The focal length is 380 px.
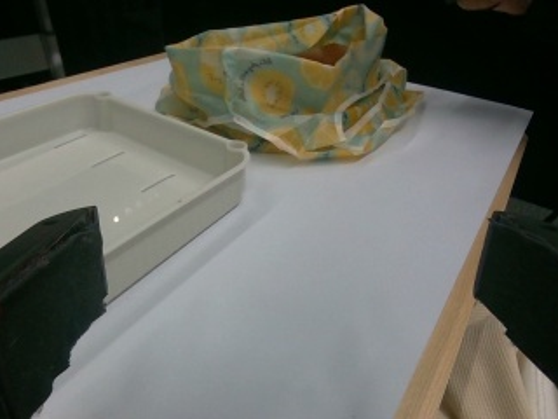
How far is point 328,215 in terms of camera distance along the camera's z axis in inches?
11.65

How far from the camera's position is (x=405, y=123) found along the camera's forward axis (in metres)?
0.454

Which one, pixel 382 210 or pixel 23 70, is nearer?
pixel 382 210

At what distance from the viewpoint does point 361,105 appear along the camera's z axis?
0.428 m

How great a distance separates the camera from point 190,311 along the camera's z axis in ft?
0.696

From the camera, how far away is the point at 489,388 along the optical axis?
0.753ft

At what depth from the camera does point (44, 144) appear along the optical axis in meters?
0.334

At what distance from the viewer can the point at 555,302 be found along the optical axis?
2.90 inches

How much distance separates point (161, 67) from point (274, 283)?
1.491ft

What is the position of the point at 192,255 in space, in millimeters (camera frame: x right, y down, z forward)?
(-57, 31, 248)

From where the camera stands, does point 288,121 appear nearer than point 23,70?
Yes

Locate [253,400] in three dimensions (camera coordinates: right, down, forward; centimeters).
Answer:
(-1.2, 8.9, 17.6)

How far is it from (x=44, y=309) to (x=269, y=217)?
226mm

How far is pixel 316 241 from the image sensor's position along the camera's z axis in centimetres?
27.1

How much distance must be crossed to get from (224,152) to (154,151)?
0.082 metres

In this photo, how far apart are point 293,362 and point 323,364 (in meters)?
0.015
